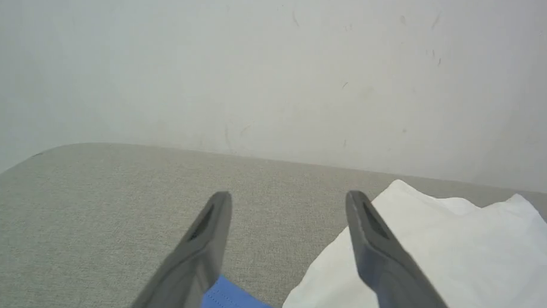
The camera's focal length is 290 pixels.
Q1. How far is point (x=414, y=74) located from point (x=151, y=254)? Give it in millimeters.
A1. 560 mm

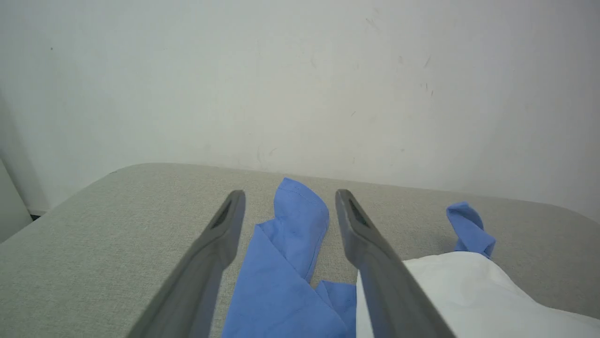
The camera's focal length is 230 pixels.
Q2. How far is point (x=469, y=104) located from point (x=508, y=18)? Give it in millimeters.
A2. 195 mm

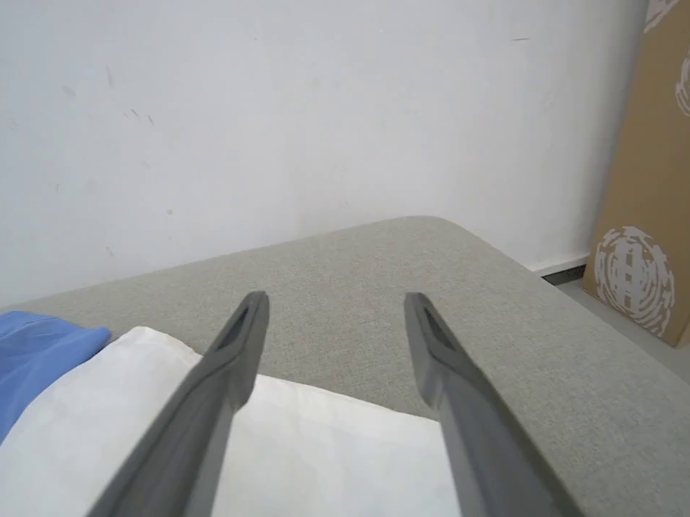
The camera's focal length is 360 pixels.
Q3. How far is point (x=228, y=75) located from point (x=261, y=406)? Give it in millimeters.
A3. 492 mm

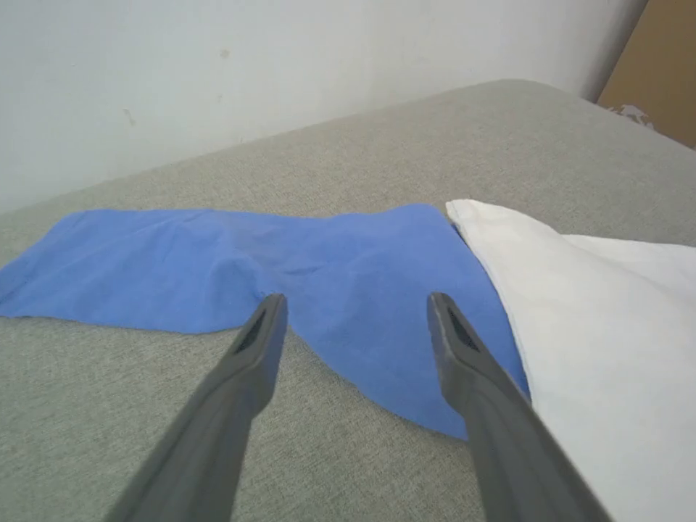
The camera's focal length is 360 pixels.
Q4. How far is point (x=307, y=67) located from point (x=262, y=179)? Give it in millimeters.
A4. 261 mm

